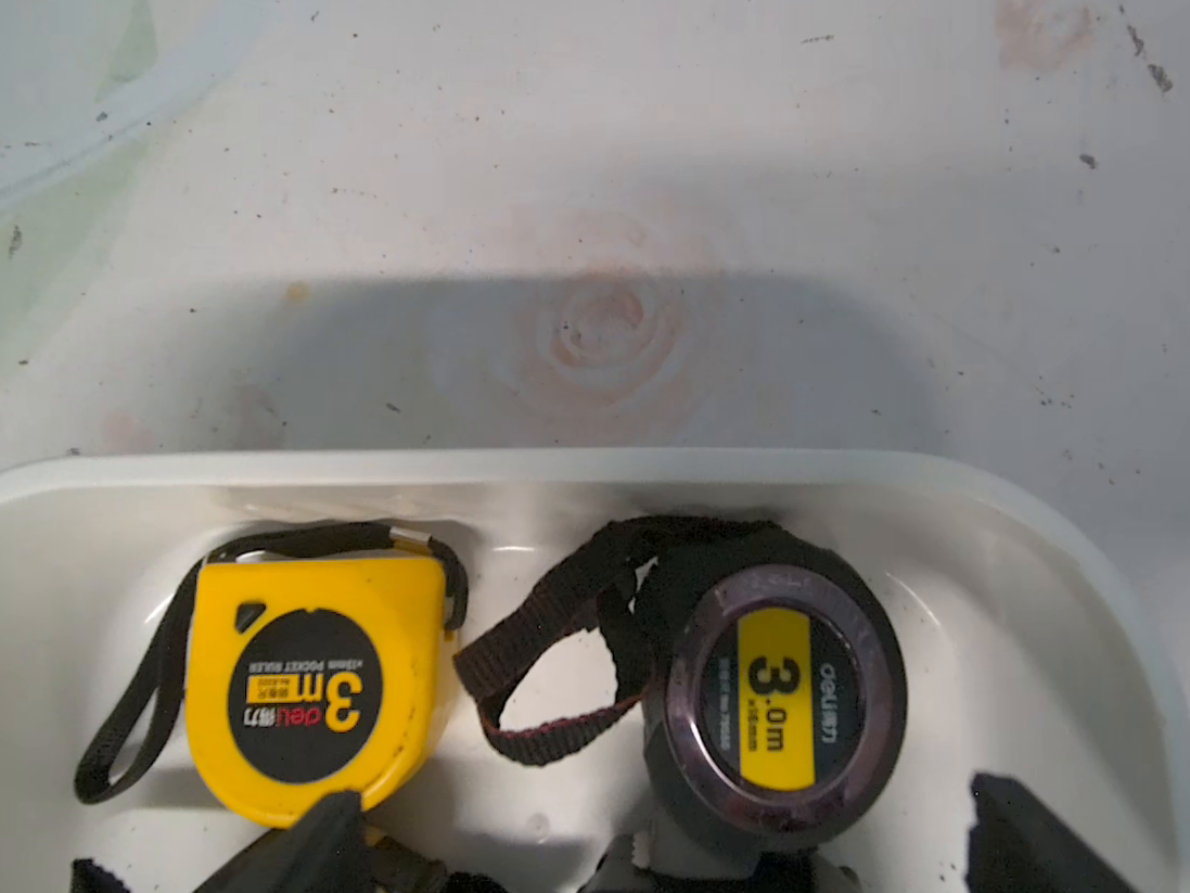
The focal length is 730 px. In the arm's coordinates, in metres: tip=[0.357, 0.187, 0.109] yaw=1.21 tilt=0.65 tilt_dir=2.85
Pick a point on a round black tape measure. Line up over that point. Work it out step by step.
Round black tape measure: pixel (777, 713)
Where the gripper would land: (660, 706)
Offset right in the image ≈ 0.024 m
Offset up in the image ≈ -0.001 m
Image right, in the arm's axes = (cos(yaw), sin(yaw)) = (cos(1.21), sin(1.21)) = (0.353, 0.936)
Image up, in the arm's axes = (-sin(yaw), cos(yaw)) = (-0.936, 0.353)
Move = offset right · image right + offset up · image up = 0.024 · (0.353, 0.936) + (-0.001) · (-0.936, 0.353) = (0.009, 0.022) m
New position = tip + move = (0.357, 0.187) + (0.009, 0.022) = (0.366, 0.209) m
Distance to move = √(0.009² + 0.022²) = 0.024 m
Lined up before the move (within 0.02 m)? 0.024 ≥ 0.02, so no
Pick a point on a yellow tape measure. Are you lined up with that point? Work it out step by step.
Yellow tape measure: pixel (321, 681)
Where the gripper would land: (660, 706)
Offset right in the image ≈ -0.077 m
Offset up in the image ≈ 0.001 m
Image right, in the arm's axes = (cos(yaw), sin(yaw)) = (cos(1.21), sin(1.21)) = (0.353, 0.936)
Image up, in the arm's axes = (-sin(yaw), cos(yaw)) = (-0.936, 0.353)
Move = offset right · image right + offset up · image up = -0.077 · (0.353, 0.936) + 0.001 · (-0.936, 0.353) = (-0.028, -0.072) m
New position = tip + move = (0.357, 0.187) + (-0.028, -0.072) = (0.329, 0.115) m
Distance to move = √((-0.028)² + (-0.072)²) = 0.077 m
Lined up (within 0.02 m)? 0.077 ≥ 0.02, so no
